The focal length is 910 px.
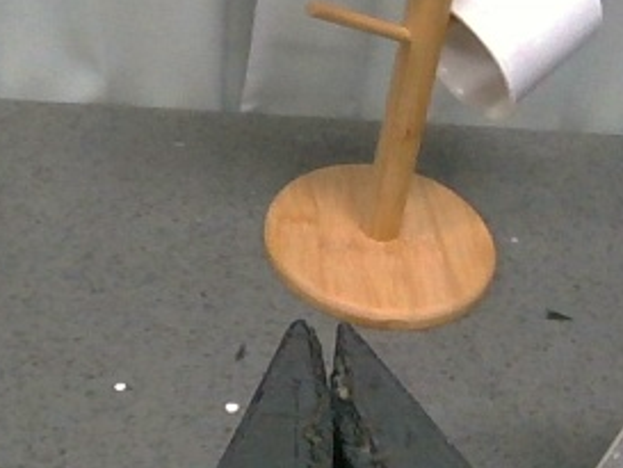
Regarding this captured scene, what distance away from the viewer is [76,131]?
0.59 meters

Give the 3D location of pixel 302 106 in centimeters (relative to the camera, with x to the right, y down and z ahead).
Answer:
(-0.7, -8.8, 62.6)

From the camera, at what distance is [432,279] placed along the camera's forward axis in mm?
499

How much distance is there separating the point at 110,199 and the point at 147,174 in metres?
0.04

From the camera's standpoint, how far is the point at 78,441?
1.314 feet

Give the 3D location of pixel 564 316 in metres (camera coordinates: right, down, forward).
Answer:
(0.135, 0.044, 0.508)

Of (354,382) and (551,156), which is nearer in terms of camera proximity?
(354,382)

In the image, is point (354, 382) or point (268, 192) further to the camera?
point (268, 192)

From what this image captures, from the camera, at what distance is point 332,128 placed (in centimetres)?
62.6

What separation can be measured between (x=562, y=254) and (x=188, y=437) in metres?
0.26

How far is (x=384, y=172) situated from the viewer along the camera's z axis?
489 mm

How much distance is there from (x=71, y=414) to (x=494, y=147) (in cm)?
35.1

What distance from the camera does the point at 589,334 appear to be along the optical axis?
50.0cm

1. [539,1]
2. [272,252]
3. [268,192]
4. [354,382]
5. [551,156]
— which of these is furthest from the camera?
[551,156]

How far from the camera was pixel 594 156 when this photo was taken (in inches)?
25.21

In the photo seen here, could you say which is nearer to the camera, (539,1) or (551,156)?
(539,1)

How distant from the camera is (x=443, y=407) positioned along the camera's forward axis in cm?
44.6

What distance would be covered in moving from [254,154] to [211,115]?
52 mm

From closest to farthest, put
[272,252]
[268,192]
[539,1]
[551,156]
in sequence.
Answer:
1. [539,1]
2. [272,252]
3. [268,192]
4. [551,156]

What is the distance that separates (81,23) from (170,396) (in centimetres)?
27.5

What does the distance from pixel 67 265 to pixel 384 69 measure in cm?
25.5

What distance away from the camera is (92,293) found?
1.556 ft

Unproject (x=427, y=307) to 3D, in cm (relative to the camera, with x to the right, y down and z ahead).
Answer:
(5.9, 3.7, 48.3)
